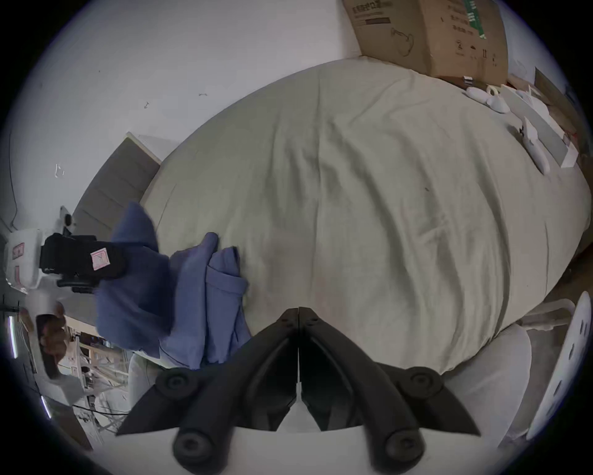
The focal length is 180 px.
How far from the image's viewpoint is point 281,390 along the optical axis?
0.206 feet

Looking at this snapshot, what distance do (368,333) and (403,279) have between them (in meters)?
0.057

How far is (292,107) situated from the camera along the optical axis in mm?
386

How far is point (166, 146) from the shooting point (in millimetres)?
911

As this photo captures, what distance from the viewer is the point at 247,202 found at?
0.877 feet

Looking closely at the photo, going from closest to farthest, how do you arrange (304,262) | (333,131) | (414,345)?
(414,345), (304,262), (333,131)

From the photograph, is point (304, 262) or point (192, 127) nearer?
point (304, 262)

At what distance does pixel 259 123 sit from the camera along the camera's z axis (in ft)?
1.354

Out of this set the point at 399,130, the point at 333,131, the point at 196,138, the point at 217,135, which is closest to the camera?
the point at 399,130

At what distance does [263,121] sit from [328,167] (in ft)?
1.037

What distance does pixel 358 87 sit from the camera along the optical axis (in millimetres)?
328

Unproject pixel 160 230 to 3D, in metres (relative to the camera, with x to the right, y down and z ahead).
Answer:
(-0.370, -0.019, 0.385)

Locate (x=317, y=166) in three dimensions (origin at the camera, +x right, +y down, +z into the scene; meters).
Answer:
(0.031, -0.103, 0.241)

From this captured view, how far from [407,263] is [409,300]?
35 millimetres

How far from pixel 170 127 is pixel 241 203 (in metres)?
1.131

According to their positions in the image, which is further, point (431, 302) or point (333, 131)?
point (333, 131)

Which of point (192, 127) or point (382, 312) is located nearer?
point (382, 312)

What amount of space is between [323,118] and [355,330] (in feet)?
1.188

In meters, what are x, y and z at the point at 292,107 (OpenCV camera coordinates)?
(-0.011, -0.349, 0.386)

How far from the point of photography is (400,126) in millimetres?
218

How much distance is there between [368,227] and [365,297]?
0.237ft

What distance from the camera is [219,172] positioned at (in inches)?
14.27

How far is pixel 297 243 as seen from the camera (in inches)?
7.84
